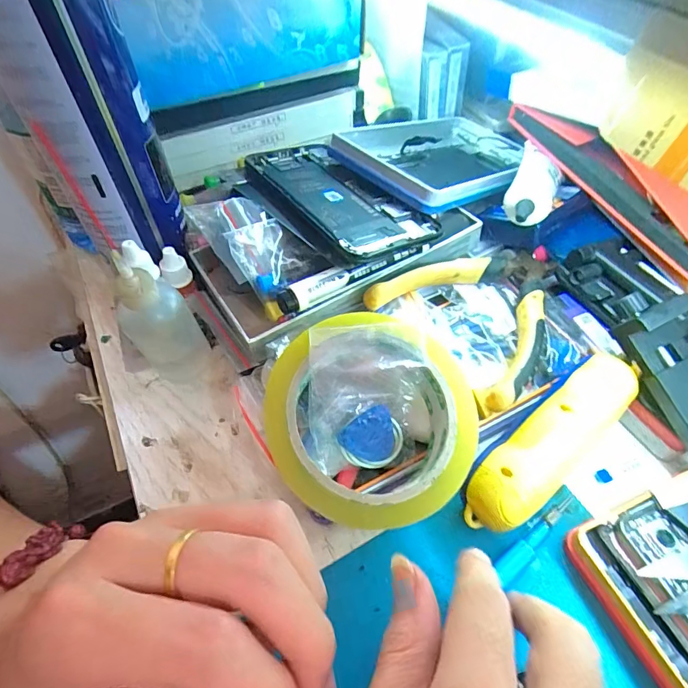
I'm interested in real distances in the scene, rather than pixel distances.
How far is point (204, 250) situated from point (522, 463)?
0.766 ft

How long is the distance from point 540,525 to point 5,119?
0.36 metres

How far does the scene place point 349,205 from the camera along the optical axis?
28.4cm

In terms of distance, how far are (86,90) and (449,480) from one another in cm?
26.9

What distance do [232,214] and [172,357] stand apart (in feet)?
0.32

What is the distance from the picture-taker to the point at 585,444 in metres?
0.23

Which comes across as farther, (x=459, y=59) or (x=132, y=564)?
(x=459, y=59)

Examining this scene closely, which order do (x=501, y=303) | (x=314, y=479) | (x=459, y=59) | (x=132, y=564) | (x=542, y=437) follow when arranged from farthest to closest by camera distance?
(x=459, y=59), (x=501, y=303), (x=542, y=437), (x=314, y=479), (x=132, y=564)

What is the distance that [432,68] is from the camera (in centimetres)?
37.9

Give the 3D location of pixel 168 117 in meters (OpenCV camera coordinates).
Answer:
(-0.133, -0.172, 0.336)

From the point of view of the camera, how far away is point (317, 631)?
0.14 m

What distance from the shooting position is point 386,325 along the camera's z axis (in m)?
0.22

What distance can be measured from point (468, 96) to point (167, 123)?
0.27 metres

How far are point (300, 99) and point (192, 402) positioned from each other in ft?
0.86

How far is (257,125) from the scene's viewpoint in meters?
0.36

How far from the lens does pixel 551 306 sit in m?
0.30

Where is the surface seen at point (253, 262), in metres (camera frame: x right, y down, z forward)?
(-0.053, -0.048, 0.261)

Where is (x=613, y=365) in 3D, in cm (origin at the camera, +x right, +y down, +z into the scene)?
(14.8, 1.2, 24.1)

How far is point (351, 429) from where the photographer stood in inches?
8.71

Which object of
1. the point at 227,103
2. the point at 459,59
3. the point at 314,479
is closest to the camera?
the point at 314,479

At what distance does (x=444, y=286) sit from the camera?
29.3cm

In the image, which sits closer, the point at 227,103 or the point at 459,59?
the point at 227,103

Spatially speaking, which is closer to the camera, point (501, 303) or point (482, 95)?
point (501, 303)
